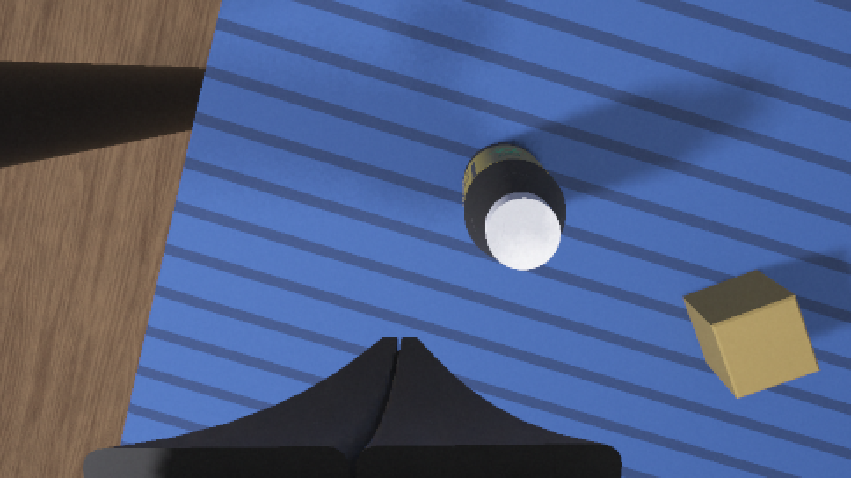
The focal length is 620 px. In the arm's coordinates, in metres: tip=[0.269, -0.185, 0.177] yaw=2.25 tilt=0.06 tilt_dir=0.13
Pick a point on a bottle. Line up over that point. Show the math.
Bottle: pixel (517, 211)
Where the gripper would land: (438, 183)
Error right in the picture ≈ 0.037 m
Error up in the picture ≈ 0.010 m (measured in the arm's xy plane; from this camera angle, the point appears below the landing spot)
Picture right, in the arm's axes = (cos(yaw), sin(yaw)) = (cos(2.25), sin(2.25)) = (-0.628, 0.778)
Picture up, in the arm's axes = (-sin(yaw), cos(yaw)) = (-0.778, -0.628)
Move = error right · picture right + error up · picture up = 0.037 · (-0.628, 0.778) + 0.010 · (-0.778, -0.628) = (-0.031, 0.023) m
Goal = tip + move = (0.269, -0.185) + (-0.031, 0.023) = (0.238, -0.162) m
Distance to move = √((-0.031)² + 0.023²) = 0.039 m
Lined up to begin with (within 0.02 m)? 0.039 ≥ 0.02, so no
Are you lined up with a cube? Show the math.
Cube: pixel (751, 333)
Where the gripper would land: (438, 183)
Error right in the picture ≈ 0.172 m
Error up in the picture ≈ -0.076 m
Picture right, in the arm's axes = (cos(yaw), sin(yaw)) = (cos(2.25), sin(2.25)) = (-0.628, 0.778)
Picture up, in the arm's axes = (-sin(yaw), cos(yaw)) = (-0.778, -0.628)
Move = error right · picture right + error up · picture up = 0.172 · (-0.628, 0.778) + (-0.076) · (-0.778, -0.628) = (-0.049, 0.182) m
Goal = tip + move = (0.269, -0.185) + (-0.049, 0.182) = (0.220, -0.003) m
Distance to move = √((-0.049)² + 0.182²) = 0.188 m
Lined up (within 0.02 m)? 0.188 ≥ 0.02, so no
